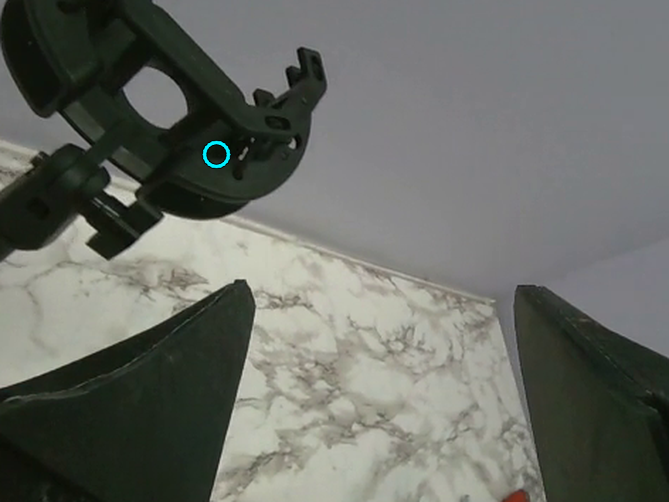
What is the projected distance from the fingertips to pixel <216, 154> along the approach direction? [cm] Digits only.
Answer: 6.0
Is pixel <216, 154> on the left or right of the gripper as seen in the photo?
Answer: left
